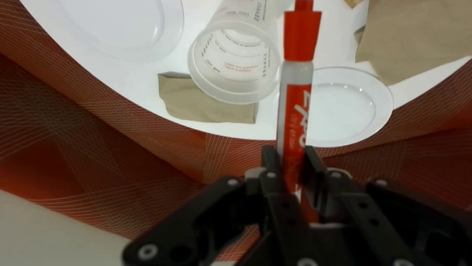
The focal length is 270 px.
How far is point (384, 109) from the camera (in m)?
0.424
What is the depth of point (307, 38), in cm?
12.6
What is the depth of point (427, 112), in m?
0.764
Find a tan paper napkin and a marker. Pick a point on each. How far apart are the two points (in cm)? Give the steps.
Tan paper napkin: pixel (417, 37), depth: about 31.3 cm
Marker: pixel (302, 19), depth: about 12.1 cm
Offset in the image plane: about 18.7 cm
Depth offset = 31.3 - 12.1 = 19.2 cm
Total distance = sqrt(offset in the image plane^2 + depth offset^2) = sqrt(18.7^2 + 19.2^2) = 26.8 cm
